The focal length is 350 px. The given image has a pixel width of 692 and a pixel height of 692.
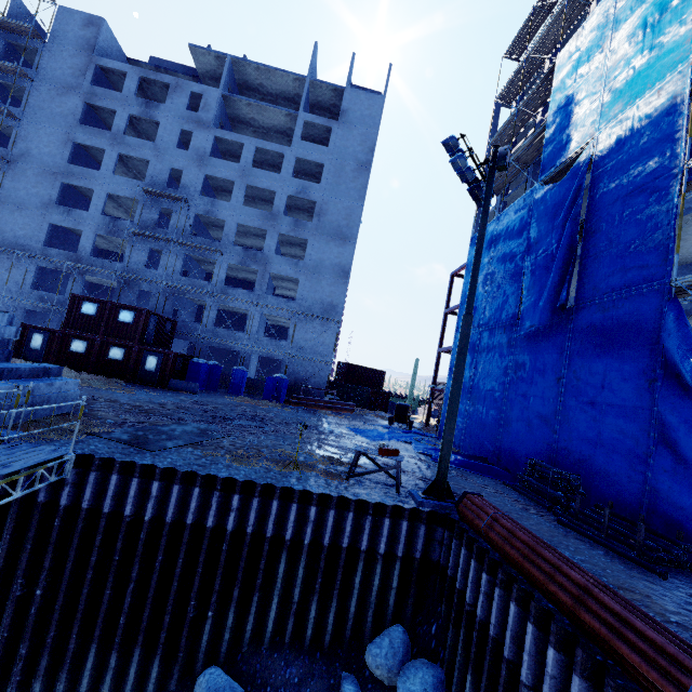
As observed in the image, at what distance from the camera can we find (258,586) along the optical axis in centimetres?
873

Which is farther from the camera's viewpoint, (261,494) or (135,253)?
(135,253)

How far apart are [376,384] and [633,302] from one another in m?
33.9

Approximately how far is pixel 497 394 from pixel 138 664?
17964mm

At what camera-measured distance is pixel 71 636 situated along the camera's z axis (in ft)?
26.9

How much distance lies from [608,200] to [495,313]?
27.0 feet

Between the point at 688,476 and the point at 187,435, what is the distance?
15160 millimetres

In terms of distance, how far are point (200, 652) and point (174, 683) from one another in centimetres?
89

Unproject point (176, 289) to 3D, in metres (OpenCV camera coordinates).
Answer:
(-15.58, -5.23, 31.86)

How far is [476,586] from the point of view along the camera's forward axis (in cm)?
761

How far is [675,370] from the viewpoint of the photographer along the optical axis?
10234mm

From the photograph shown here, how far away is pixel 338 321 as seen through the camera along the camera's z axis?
105 feet

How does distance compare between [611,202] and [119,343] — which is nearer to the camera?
[611,202]

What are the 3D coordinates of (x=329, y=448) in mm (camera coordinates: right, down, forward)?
(-731, 4455, 15086)

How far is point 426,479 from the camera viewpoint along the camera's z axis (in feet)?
41.8

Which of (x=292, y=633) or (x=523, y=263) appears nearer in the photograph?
(x=292, y=633)

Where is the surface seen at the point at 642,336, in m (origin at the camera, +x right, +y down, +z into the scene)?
(9.81, -0.30, 11.44)

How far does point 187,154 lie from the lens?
33.1 m

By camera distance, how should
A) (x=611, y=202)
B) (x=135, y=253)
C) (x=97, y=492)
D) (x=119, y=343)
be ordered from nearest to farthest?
1. (x=97, y=492)
2. (x=611, y=202)
3. (x=119, y=343)
4. (x=135, y=253)

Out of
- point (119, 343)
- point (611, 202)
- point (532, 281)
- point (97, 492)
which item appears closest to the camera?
point (97, 492)

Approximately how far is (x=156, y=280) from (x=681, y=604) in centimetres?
3472

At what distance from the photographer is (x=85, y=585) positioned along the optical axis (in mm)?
8297

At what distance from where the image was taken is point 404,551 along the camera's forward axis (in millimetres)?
9312
